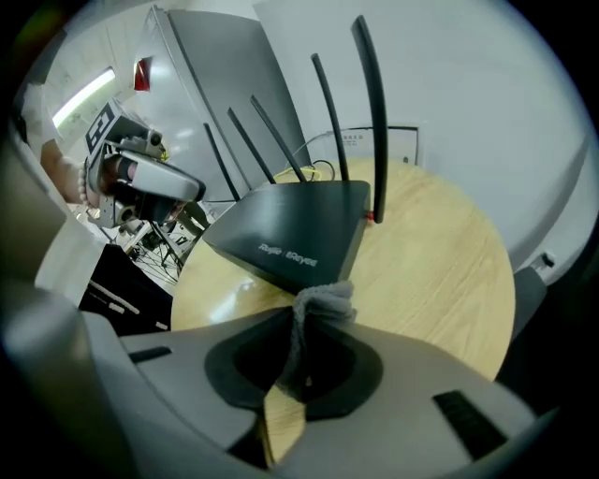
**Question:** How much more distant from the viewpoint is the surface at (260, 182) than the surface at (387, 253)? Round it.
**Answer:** 40 cm

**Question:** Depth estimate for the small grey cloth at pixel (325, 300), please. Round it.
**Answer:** 10 cm

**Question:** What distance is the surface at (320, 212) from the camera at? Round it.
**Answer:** 16 cm

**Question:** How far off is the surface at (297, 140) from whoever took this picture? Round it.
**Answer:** 68 cm

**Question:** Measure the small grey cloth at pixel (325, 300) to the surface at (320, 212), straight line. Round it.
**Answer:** 10 cm

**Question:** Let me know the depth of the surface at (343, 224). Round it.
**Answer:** 14 cm

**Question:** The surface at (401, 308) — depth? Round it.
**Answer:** 11 cm

